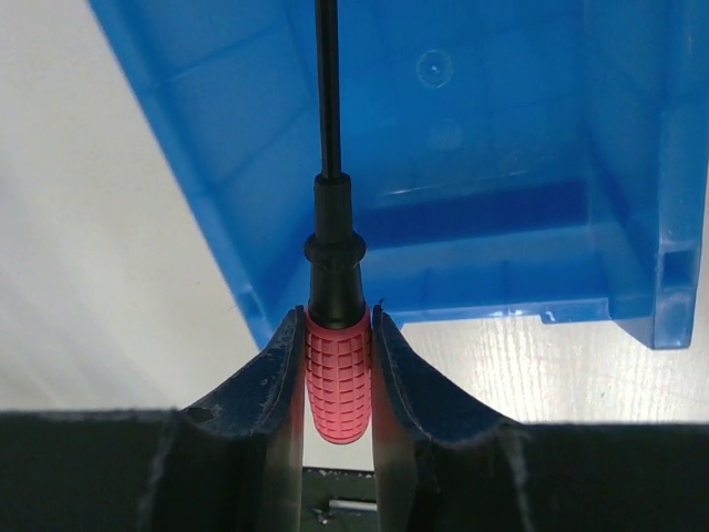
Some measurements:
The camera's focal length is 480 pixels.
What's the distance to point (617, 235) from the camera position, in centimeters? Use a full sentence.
Relative to the camera, point (617, 235) sits at a depth of 19.6 centimeters.
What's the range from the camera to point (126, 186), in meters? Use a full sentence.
Point (126, 186) lies at roughly 0.305 meters from the camera.
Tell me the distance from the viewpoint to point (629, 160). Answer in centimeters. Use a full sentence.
The range from the camera to point (629, 160) is 16.1 centimeters.
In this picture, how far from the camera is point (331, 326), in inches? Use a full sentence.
Point (331, 326) is at a depth of 5.2 inches.
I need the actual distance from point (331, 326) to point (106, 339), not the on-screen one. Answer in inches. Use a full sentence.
The estimated distance from point (106, 339) to point (331, 326) is 13.5 inches.
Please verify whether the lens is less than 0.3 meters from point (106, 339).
Nope
